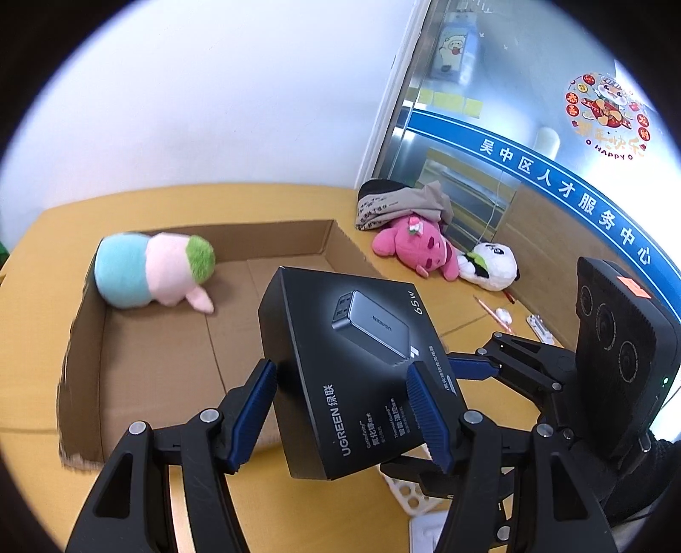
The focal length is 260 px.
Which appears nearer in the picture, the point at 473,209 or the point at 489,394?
the point at 489,394

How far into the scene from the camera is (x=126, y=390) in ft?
0.666

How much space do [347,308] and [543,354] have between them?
0.164 metres

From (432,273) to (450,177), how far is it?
0.432 m

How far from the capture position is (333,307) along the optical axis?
0.117 meters

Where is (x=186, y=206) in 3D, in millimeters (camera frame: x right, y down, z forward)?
(-401, -227, 562)

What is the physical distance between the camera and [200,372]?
0.261 m

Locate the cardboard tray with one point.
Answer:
(85,353)

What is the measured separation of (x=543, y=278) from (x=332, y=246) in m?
0.612

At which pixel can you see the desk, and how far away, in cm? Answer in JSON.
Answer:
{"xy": [464, 306], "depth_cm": 53.2}

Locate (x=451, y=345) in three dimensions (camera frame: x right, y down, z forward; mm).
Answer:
(195, 89, 423)

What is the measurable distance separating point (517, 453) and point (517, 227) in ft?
2.569

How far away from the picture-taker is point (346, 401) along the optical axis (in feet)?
0.312

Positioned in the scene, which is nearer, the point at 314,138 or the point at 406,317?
the point at 406,317

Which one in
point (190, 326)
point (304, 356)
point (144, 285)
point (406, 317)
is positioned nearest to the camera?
point (304, 356)

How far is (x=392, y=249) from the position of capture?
23.36 inches

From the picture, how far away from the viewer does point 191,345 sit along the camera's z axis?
0.928ft

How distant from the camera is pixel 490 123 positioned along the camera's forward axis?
589 mm

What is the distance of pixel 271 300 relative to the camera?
123 millimetres
